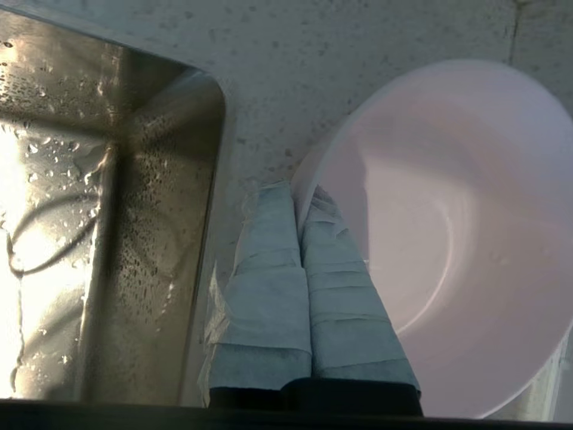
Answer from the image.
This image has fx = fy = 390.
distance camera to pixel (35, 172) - 32.4 centimeters
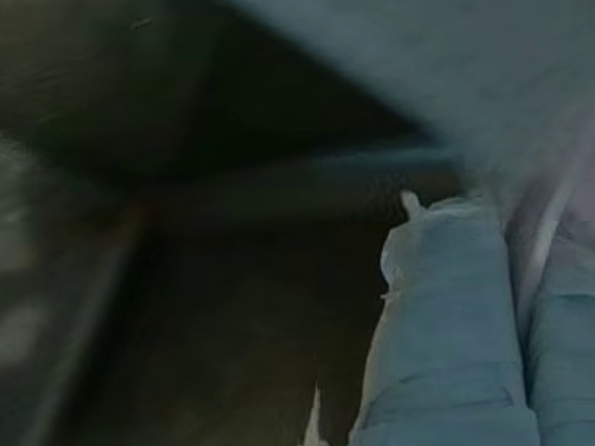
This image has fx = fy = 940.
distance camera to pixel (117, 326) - 42.5 centimeters
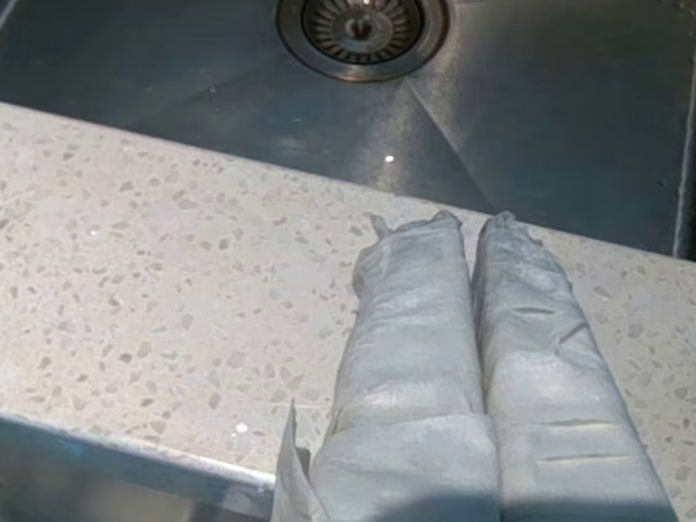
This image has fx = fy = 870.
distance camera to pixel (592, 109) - 58.8 centimeters
